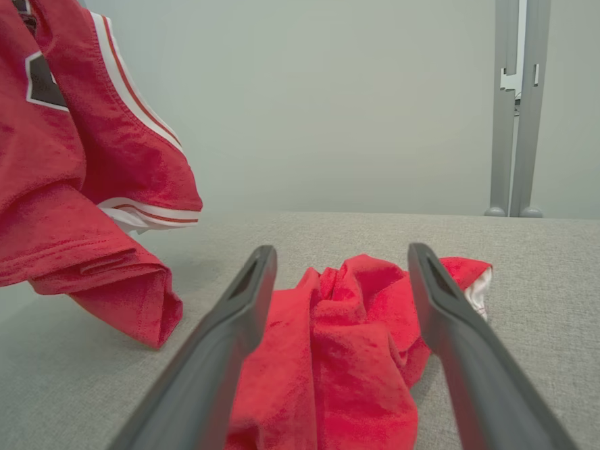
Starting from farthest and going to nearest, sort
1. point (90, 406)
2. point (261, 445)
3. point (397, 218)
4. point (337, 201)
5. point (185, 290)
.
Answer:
point (337, 201), point (397, 218), point (185, 290), point (90, 406), point (261, 445)

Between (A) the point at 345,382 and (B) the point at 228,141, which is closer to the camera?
(A) the point at 345,382

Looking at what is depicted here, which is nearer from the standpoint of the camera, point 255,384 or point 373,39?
point 255,384

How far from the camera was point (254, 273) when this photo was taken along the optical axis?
0.100m

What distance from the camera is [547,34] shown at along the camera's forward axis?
0.492m

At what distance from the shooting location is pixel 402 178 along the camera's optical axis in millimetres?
722

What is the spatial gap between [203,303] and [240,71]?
616mm

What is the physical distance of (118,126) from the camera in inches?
12.81

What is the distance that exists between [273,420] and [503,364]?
0.103 m

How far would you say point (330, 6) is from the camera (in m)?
0.632

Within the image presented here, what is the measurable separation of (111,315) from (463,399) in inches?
12.50

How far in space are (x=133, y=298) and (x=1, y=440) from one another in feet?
0.493

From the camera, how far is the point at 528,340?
21.8 centimetres

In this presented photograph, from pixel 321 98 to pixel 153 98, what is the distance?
505 mm

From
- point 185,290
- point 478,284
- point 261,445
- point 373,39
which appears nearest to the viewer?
point 261,445

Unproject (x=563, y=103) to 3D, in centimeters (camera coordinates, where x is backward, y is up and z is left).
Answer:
(-52.1, 20.7, -44.7)

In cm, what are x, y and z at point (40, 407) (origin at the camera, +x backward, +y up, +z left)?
(-29.7, -15.7, 22.3)

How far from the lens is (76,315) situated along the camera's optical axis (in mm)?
406

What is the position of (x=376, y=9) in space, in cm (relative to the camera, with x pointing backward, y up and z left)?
(-59.6, 39.4, -13.9)

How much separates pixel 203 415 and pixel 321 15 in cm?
73.6

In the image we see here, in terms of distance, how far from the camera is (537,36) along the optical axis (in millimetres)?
501

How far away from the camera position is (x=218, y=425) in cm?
6.8

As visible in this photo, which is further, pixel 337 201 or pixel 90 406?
pixel 337 201
